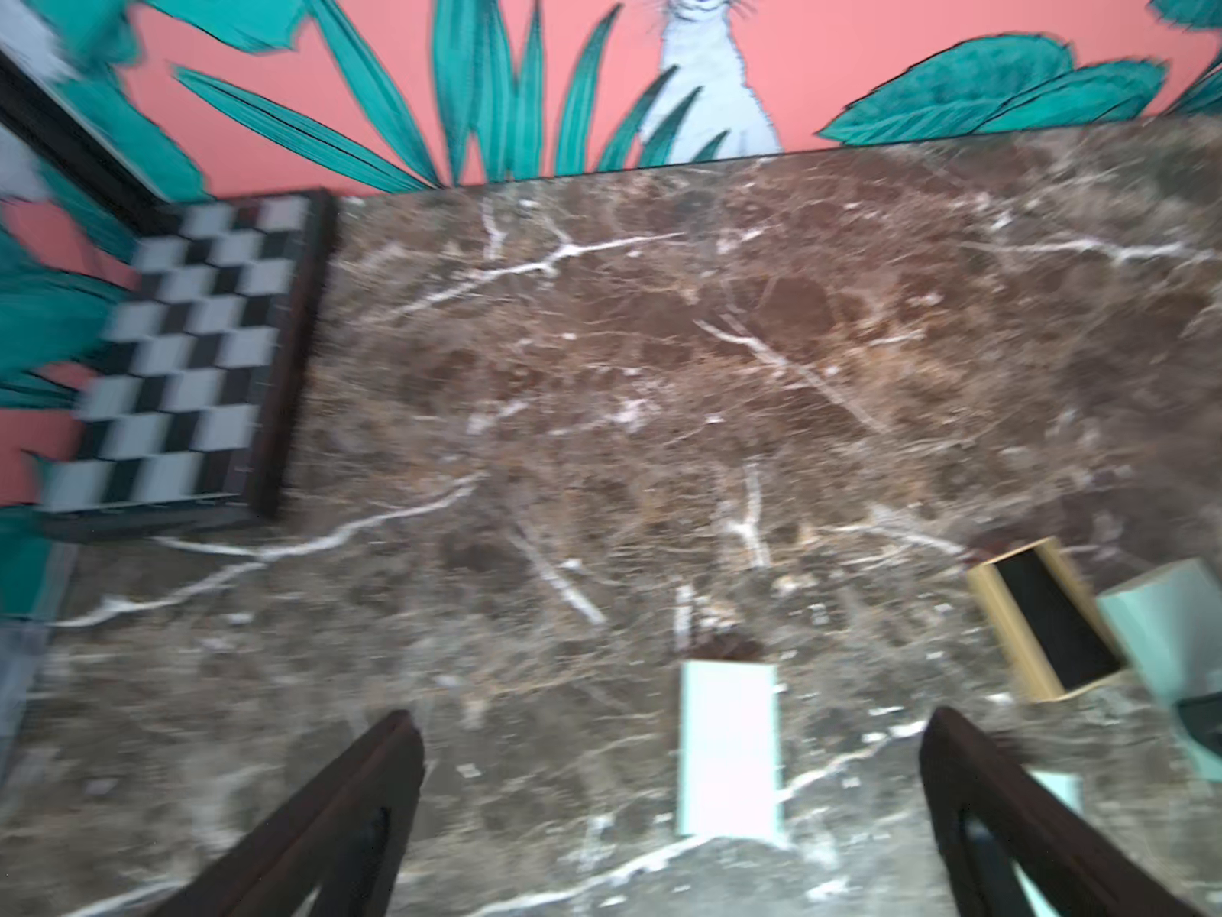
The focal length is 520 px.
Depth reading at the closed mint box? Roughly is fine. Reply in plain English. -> That's 28 cm.
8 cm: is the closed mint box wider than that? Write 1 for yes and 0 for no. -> 0
